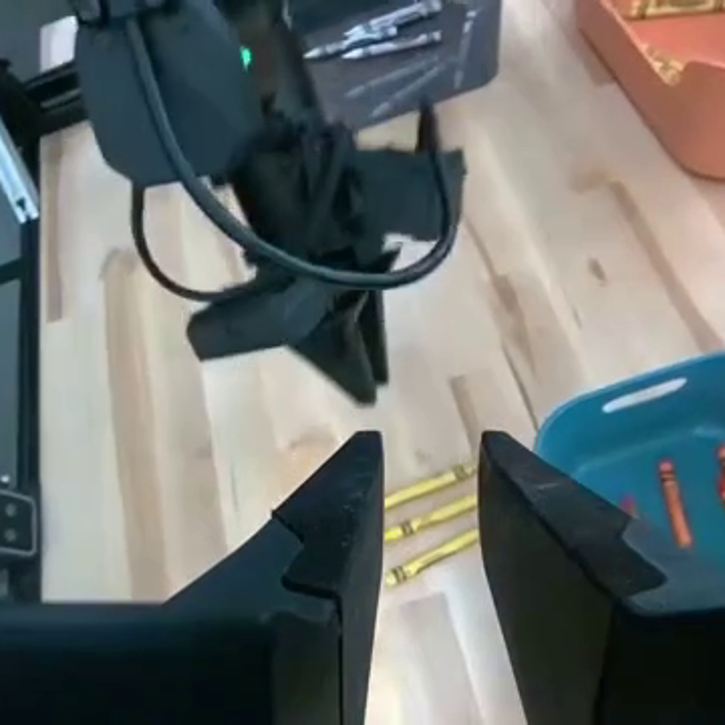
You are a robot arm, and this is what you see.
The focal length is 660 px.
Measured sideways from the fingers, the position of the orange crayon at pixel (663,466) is 16.2 centimetres right.
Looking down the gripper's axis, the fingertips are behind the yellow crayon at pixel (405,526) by 26.0 centimetres.
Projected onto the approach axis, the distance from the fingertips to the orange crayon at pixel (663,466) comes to 25.2 centimetres.
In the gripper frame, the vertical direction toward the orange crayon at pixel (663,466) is down.
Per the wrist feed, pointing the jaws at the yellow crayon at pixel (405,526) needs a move down.
